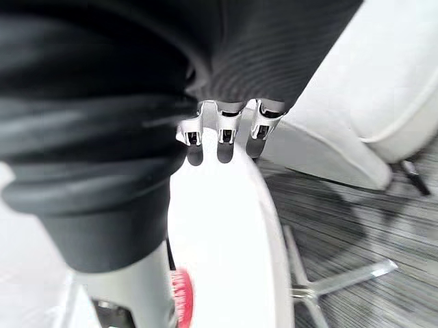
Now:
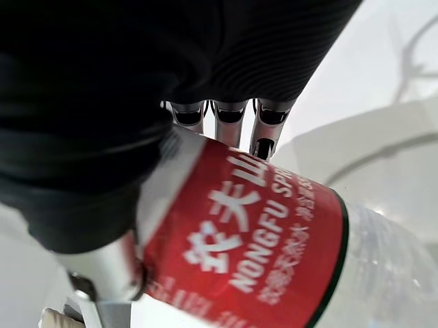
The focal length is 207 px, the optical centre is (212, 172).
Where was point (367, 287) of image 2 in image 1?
out of view
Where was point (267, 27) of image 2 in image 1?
on the gripper
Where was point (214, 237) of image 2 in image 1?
out of view
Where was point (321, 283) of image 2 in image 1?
out of view
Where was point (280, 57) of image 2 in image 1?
on the gripper
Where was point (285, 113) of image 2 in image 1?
on the gripper
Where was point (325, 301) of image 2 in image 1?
out of view
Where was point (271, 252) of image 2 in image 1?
out of view
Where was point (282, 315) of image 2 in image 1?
out of view
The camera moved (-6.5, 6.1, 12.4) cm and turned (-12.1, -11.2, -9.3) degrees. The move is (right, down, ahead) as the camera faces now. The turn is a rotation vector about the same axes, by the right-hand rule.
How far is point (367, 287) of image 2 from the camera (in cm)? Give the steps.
In image 1: out of view, so can't triangulate
Estimated depth ≈ 7.2 cm
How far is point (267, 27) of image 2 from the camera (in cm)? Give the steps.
In image 1: it moves with the camera, so can't triangulate
Estimated depth ≈ 4.8 cm
